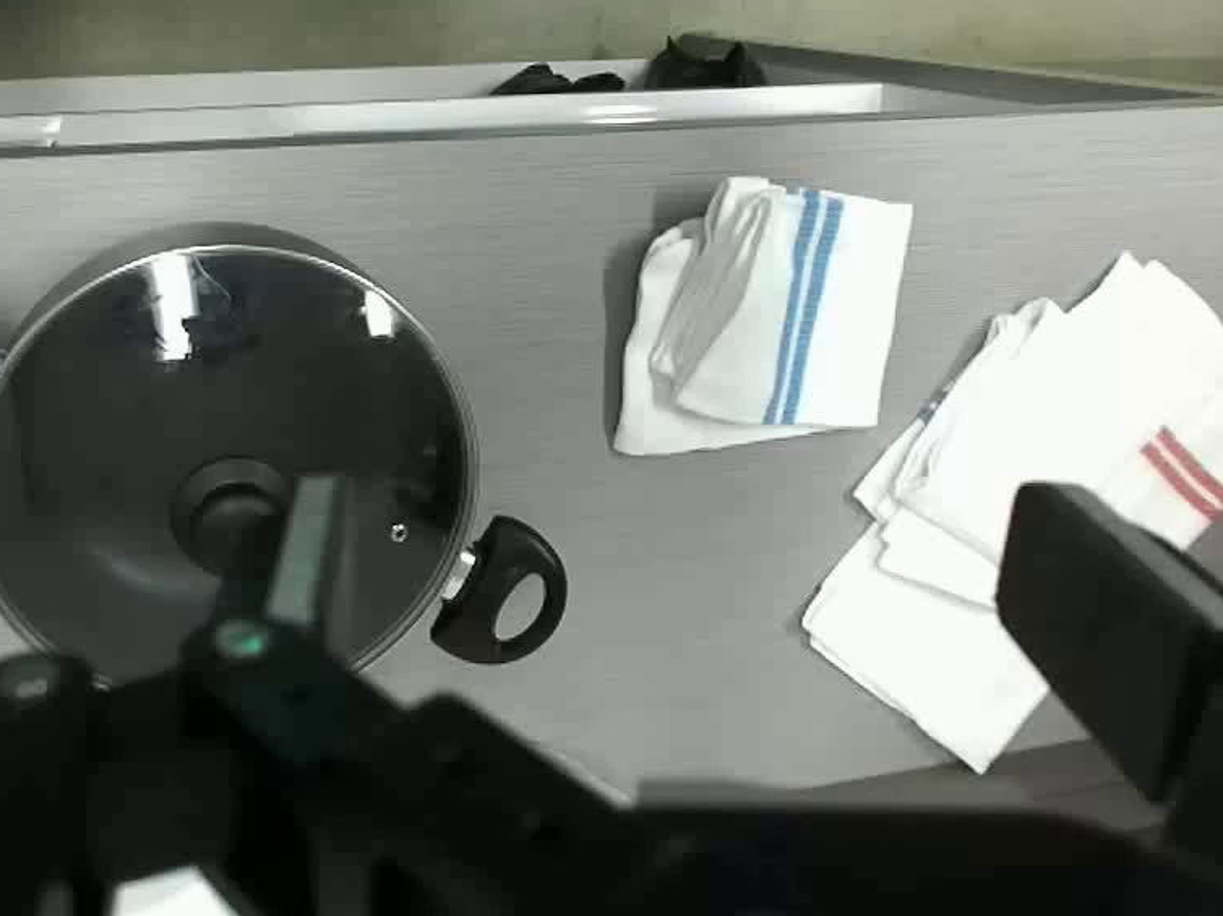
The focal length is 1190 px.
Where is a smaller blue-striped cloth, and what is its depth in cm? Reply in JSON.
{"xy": [777, 326], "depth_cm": 71.3}
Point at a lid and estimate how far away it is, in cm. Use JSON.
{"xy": [223, 375], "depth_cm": 57.8}
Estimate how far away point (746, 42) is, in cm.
162.7
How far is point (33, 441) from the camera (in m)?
0.567
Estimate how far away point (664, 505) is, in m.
0.761
